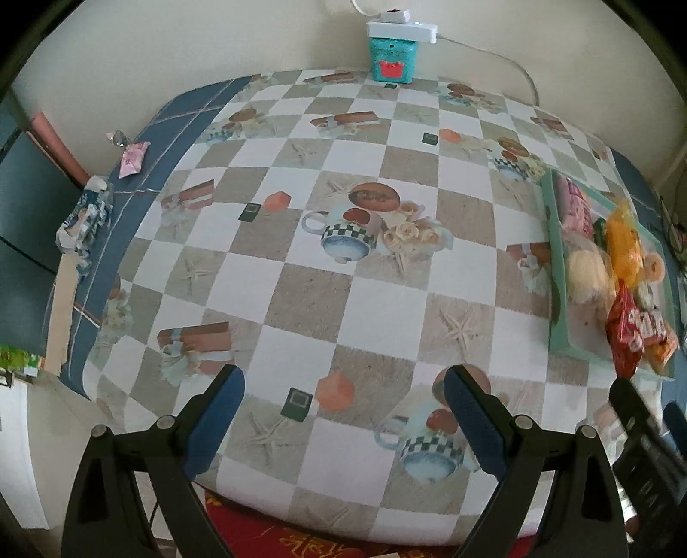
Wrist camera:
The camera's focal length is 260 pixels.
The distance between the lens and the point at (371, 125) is 30.3 centimetres.
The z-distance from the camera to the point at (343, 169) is 27.6 centimetres.
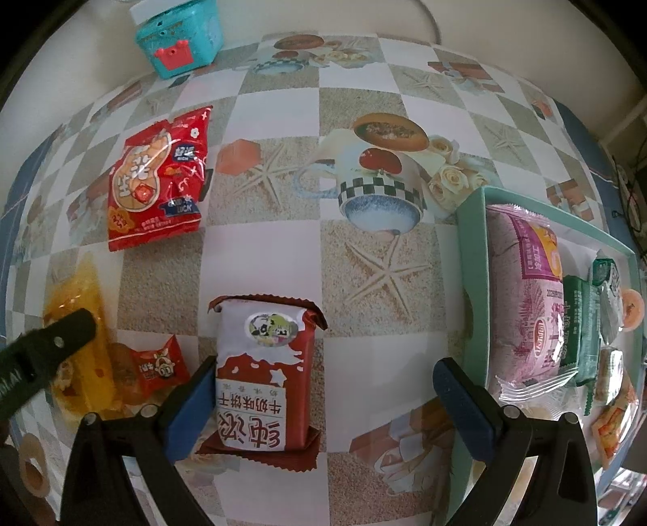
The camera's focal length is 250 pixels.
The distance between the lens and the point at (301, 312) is 9.5 centimetres.
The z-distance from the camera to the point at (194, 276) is 12.2 centimetres.
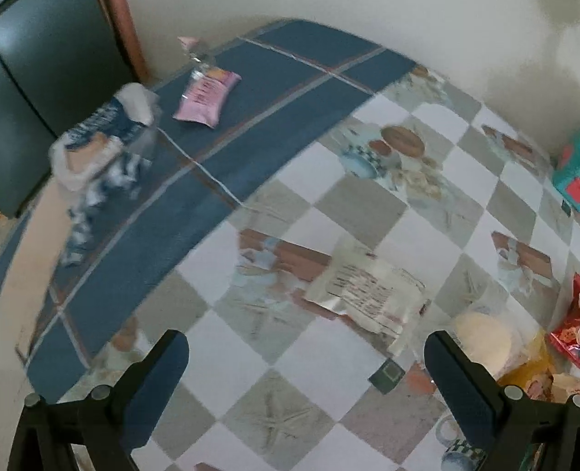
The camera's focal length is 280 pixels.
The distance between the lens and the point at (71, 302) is 21.6 centimetres.
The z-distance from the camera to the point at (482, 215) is 23.7 centimetres.
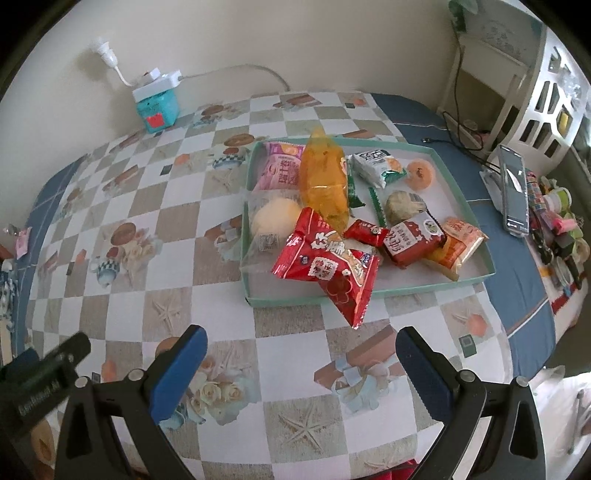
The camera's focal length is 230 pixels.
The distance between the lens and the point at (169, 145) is 34.9 centimetres.
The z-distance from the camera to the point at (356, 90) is 45.1 centimetres.
